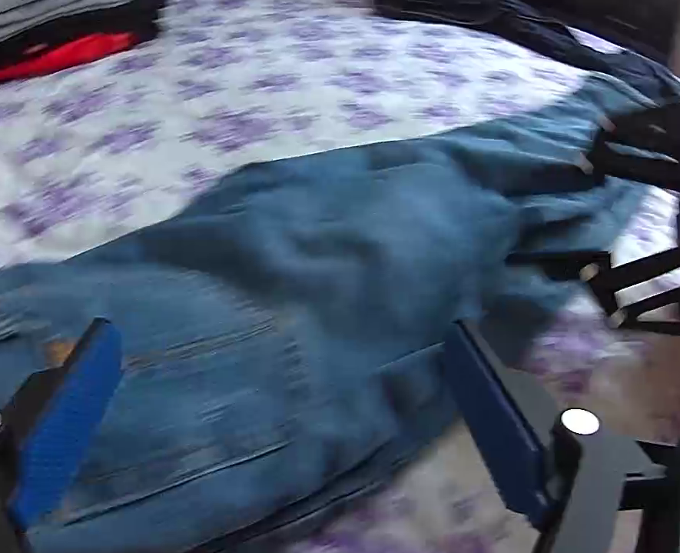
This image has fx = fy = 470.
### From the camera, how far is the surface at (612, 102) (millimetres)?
418 millimetres.

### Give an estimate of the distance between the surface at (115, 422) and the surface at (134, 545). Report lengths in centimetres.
4.2 centimetres.

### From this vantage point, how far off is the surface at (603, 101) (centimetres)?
41.9 centimetres.

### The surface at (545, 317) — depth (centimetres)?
23.4 centimetres.

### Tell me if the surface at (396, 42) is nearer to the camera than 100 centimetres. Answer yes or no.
Yes.

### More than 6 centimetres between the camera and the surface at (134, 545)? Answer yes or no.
Yes.

